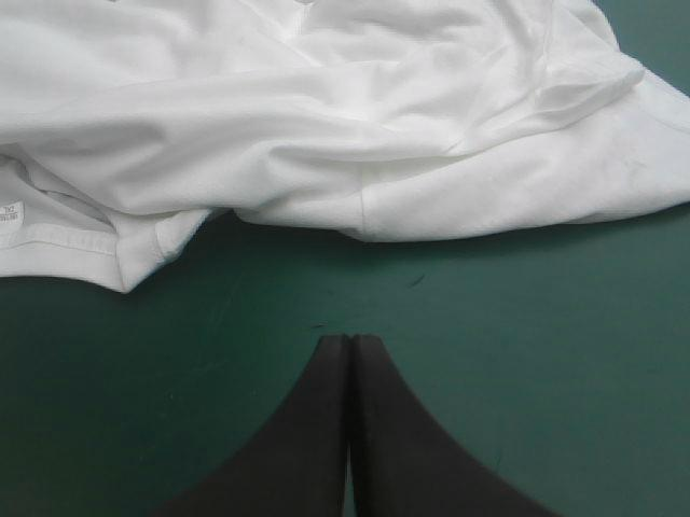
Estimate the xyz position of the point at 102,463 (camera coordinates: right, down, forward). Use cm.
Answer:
(-8.7, 8.3, 19.4)

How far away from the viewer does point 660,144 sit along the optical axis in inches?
8.97

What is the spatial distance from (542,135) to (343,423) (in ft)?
0.603

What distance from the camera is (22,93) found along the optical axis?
0.894ft

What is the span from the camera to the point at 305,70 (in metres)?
0.245

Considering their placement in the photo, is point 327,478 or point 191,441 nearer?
point 327,478

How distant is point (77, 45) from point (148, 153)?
0.122 m

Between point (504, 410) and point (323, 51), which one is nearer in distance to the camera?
point (504, 410)

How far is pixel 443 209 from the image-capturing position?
0.219 m

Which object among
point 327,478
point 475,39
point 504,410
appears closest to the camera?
point 327,478

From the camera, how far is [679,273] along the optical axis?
212 millimetres

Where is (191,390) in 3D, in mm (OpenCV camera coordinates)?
(-59, 60, 206)

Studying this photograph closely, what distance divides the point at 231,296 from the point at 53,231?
0.093 m

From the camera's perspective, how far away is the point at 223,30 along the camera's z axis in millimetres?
275

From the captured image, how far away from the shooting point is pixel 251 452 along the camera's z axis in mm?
74

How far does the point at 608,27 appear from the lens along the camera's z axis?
0.272 meters

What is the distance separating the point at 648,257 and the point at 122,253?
0.218 m

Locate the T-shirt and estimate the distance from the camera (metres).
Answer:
(322, 120), 0.224 metres
